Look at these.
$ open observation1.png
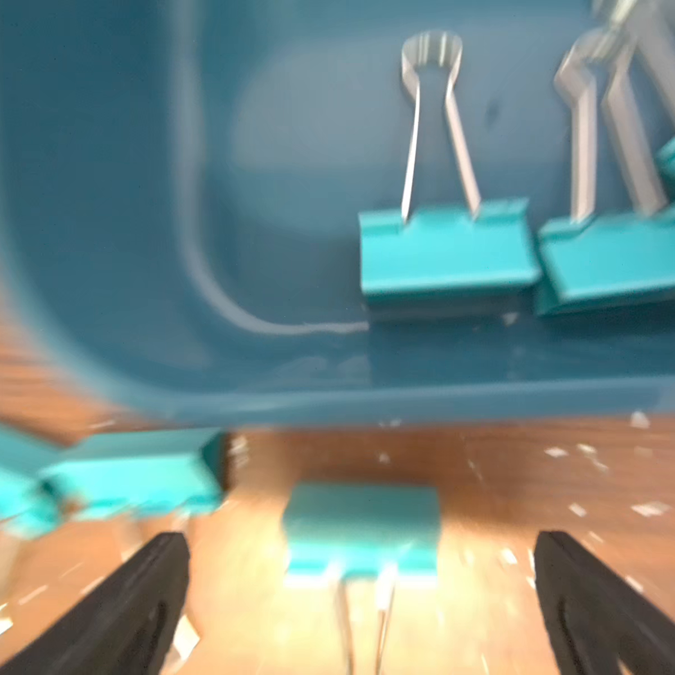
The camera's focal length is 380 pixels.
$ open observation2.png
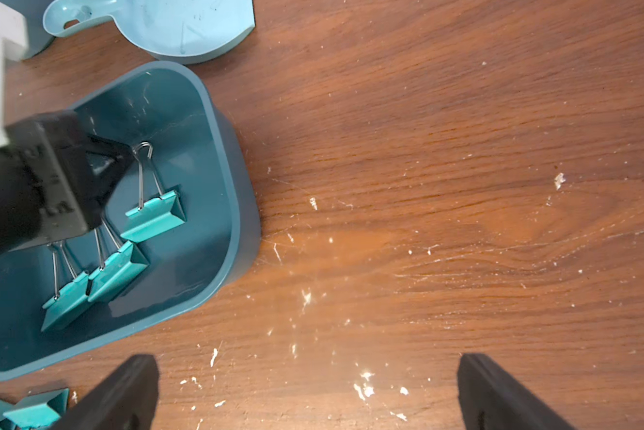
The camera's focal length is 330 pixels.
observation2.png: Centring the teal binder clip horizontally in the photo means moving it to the right.
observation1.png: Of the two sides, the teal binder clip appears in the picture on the right.
